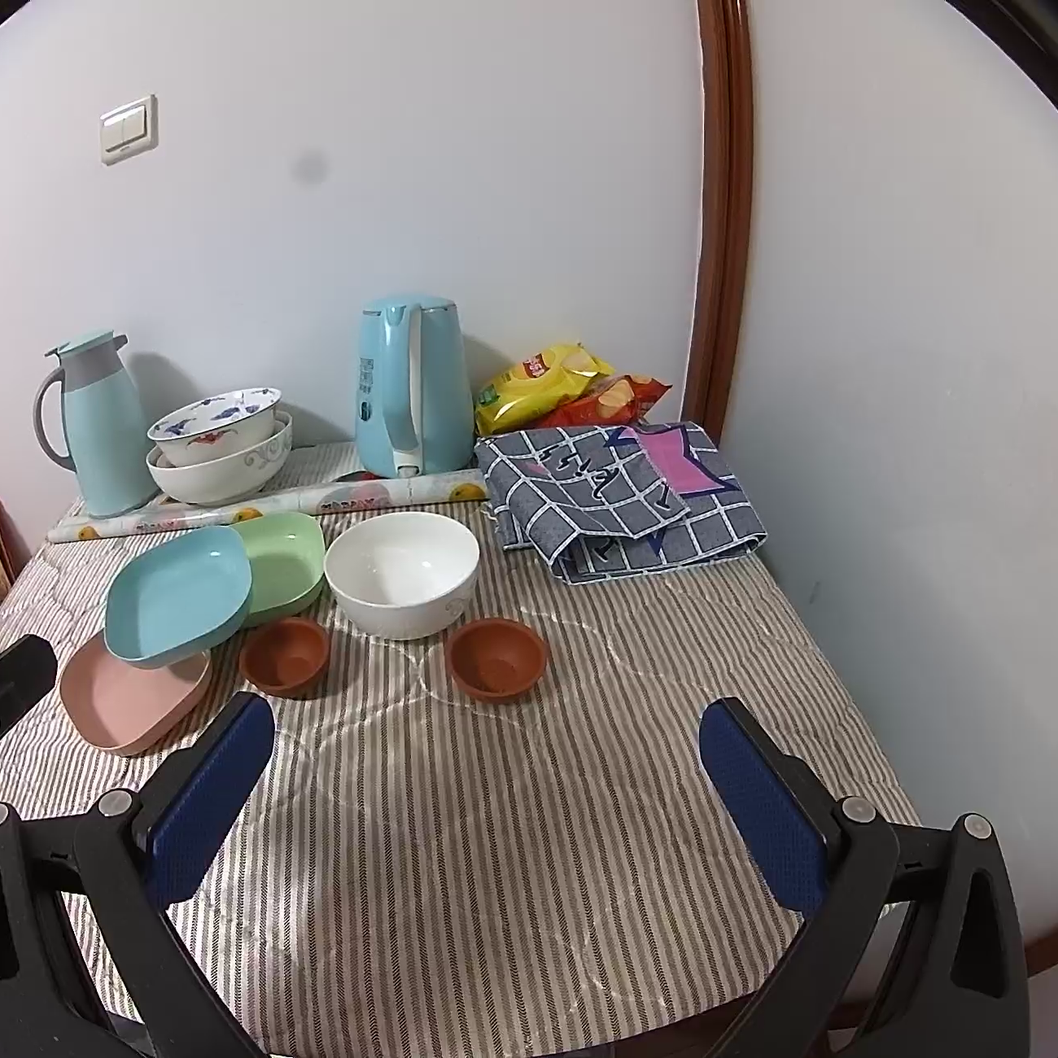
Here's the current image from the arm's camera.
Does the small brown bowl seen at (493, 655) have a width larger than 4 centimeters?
yes

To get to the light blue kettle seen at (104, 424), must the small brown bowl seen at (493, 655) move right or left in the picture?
left

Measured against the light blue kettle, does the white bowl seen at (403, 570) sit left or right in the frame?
right

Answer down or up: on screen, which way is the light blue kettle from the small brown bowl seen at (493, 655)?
up

